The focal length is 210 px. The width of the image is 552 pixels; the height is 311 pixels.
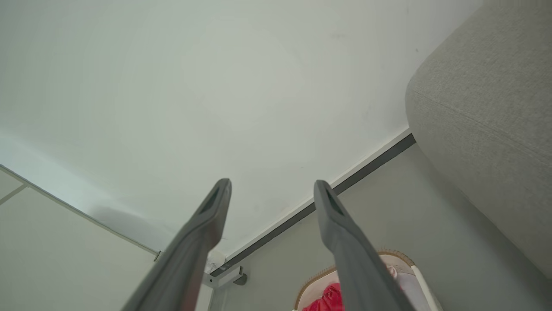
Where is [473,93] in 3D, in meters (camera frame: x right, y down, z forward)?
(0.244, -0.097, 0.248)

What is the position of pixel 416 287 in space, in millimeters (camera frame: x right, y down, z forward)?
(278, 228, 403)

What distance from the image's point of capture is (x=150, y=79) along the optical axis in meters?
0.626

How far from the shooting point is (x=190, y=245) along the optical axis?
0.239 feet

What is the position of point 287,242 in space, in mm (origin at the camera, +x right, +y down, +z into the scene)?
(51, 303, 910)

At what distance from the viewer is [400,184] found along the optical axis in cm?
65.8

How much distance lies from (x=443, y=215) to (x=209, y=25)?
767 mm

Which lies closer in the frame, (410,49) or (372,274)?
(372,274)

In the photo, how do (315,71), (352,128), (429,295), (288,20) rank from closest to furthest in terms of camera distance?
(429,295)
(288,20)
(315,71)
(352,128)

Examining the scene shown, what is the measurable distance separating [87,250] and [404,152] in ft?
3.782

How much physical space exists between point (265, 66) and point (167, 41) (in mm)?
277

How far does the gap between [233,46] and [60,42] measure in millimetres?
506

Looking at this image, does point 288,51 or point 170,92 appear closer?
point 288,51

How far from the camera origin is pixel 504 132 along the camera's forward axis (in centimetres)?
20.7

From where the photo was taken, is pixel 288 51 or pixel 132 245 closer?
pixel 288 51

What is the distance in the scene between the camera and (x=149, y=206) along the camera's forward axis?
0.926 meters

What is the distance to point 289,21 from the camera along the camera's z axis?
1.751ft

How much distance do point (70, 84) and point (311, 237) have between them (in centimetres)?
96.5

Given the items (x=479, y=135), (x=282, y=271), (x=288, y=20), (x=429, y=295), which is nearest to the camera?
(x=479, y=135)

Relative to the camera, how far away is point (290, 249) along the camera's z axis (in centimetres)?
86.9

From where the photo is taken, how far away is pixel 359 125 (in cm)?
68.6

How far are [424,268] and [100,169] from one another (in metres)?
1.120

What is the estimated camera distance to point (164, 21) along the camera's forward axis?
541mm
